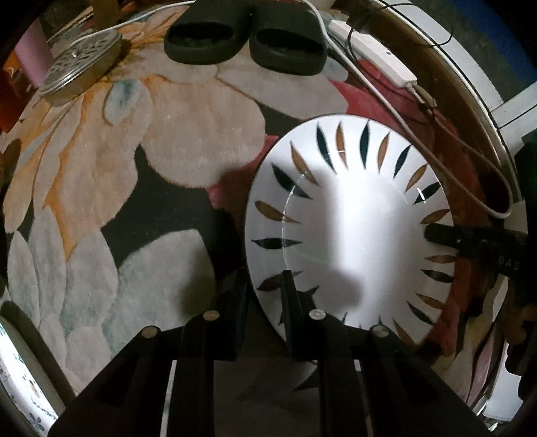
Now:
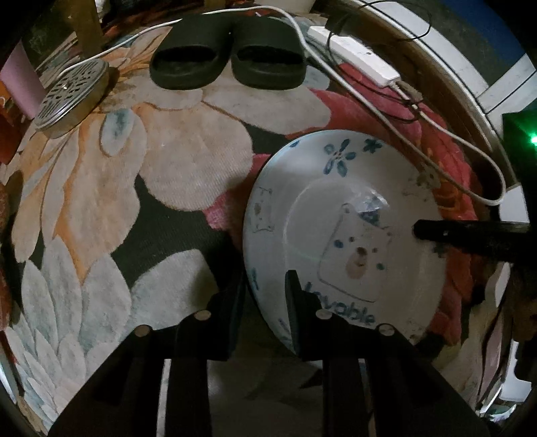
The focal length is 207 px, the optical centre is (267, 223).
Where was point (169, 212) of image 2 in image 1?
[169, 188]
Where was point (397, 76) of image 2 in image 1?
[414, 79]
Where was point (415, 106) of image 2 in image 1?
[429, 111]
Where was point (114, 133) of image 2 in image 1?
[119, 102]
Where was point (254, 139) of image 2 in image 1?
[267, 119]
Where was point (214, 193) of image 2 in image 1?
[218, 171]
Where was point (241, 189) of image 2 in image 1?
[247, 169]
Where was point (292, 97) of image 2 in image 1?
[308, 84]
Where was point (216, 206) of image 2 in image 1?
[220, 185]
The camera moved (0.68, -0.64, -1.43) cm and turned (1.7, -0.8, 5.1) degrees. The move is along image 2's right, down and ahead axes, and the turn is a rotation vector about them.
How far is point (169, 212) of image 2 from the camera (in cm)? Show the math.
Same point in image 1: (169, 188)
Lens distortion: too large to triangulate
Depth by eye ~ 15.5 cm
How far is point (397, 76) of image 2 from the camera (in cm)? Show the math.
Same point in image 1: (414, 79)
Lens distortion: too large to triangulate
Depth by eye ~ 25.2 cm
